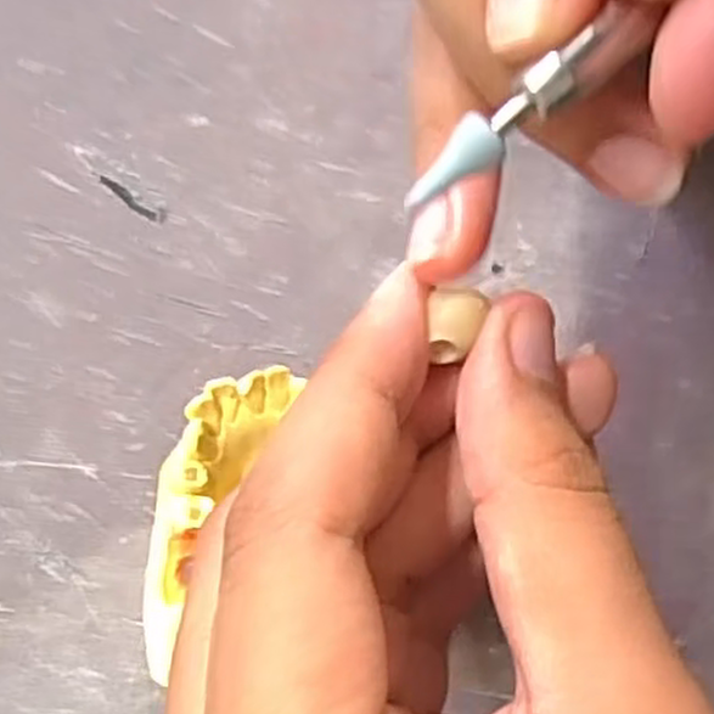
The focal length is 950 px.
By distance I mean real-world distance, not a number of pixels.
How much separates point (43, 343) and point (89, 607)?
0.059 m

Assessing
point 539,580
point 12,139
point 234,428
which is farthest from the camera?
point 12,139

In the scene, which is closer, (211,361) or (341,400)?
(341,400)

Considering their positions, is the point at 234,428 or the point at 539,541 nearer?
the point at 539,541

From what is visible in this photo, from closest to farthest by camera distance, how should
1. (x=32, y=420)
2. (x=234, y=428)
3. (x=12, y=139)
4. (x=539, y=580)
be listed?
(x=539, y=580), (x=234, y=428), (x=32, y=420), (x=12, y=139)

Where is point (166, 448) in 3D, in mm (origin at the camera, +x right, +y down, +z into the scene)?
(-41, 20, 202)

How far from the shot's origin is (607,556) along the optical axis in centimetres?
10.9

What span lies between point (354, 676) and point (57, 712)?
0.110 m

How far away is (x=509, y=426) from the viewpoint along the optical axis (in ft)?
0.381

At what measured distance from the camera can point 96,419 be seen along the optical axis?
0.203m

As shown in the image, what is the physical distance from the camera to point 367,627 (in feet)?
0.321

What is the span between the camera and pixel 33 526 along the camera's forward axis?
19.3 cm

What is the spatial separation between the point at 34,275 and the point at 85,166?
0.030 metres

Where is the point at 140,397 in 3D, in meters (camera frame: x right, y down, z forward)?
(-0.047, 0.009, 0.205)

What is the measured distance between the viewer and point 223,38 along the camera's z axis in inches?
9.52

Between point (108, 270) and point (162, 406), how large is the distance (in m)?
0.035

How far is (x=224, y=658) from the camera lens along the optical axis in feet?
0.314

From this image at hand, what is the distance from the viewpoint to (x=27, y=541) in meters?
0.192

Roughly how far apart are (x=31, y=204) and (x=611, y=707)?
0.573ft

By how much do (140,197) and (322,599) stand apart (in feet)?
0.489

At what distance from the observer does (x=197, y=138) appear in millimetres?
231

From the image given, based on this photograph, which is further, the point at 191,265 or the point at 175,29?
the point at 175,29

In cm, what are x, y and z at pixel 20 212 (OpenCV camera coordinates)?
(-7.8, -3.3, 22.1)
